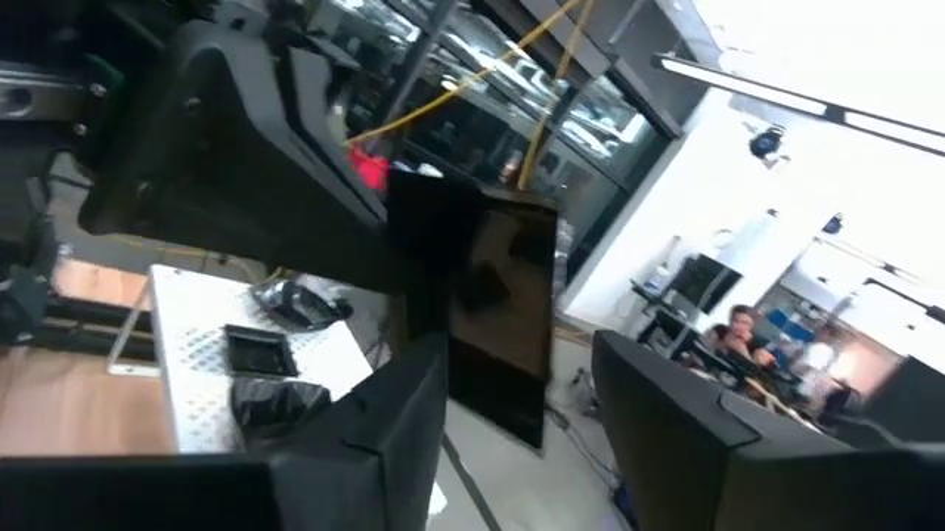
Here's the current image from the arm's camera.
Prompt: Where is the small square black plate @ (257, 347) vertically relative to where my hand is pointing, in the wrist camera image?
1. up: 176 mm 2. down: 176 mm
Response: 2. down: 176 mm

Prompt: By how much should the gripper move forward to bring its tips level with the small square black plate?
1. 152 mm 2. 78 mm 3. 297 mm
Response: 3. 297 mm

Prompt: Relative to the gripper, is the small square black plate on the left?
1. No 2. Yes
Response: 2. Yes

